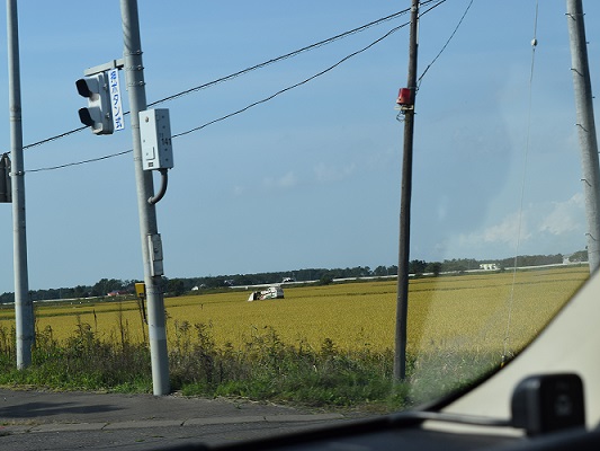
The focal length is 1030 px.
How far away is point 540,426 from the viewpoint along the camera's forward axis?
1.81m

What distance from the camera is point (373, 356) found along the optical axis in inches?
585

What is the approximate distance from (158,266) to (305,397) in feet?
9.11

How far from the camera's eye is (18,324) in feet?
58.5

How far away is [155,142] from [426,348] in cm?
613

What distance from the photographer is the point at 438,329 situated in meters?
7.55

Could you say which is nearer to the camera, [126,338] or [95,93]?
[95,93]

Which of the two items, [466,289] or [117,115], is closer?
[466,289]

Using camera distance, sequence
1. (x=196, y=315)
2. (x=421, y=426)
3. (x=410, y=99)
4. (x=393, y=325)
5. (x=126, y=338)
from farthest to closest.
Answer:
(x=196, y=315) > (x=393, y=325) > (x=126, y=338) > (x=410, y=99) > (x=421, y=426)

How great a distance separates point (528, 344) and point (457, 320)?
18.7ft

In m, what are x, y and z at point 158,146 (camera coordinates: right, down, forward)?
(-1.84, -1.03, 13.43)

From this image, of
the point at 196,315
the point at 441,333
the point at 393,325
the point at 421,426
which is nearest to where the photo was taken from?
the point at 421,426

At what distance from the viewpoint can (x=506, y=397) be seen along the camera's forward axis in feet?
8.02

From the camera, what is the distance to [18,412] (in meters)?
13.5

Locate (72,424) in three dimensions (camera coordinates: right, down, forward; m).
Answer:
(-2.66, 2.33, 12.10)

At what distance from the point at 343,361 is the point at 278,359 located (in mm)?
971

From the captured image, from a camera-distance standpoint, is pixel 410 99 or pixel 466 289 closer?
pixel 466 289

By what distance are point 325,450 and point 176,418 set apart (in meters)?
10.0

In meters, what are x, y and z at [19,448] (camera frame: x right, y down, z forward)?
(-2.88, 2.28, 10.62)

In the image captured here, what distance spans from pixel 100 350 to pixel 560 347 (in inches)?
582

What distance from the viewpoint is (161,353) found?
13.8 m

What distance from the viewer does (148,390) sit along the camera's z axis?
1434cm

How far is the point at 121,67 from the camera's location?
46.2ft
